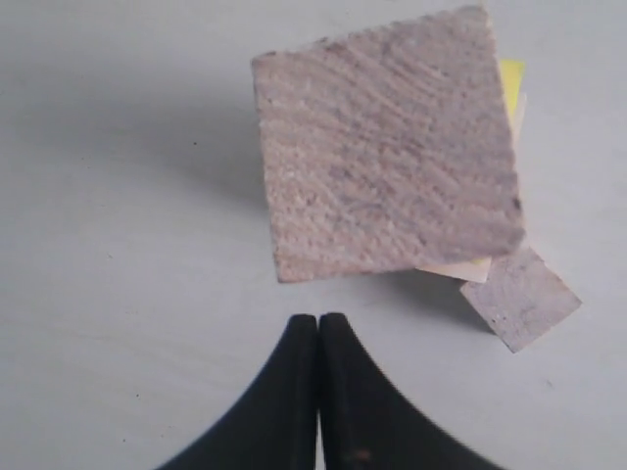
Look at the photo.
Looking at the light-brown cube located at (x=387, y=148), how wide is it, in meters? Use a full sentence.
The real-world width of the light-brown cube located at (x=387, y=148) is close to 0.052 meters.
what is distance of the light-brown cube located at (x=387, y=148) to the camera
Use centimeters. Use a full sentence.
The range from the camera to the light-brown cube located at (x=387, y=148) is 10.3 centimeters.
